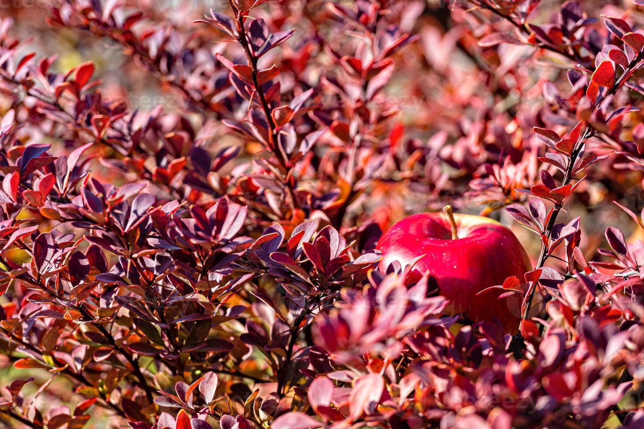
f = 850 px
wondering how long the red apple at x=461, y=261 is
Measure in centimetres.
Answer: 8.3
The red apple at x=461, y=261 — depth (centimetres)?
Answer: 47.1
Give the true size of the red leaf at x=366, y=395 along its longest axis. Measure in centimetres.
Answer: 2.3
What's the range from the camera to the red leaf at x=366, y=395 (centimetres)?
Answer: 36.6
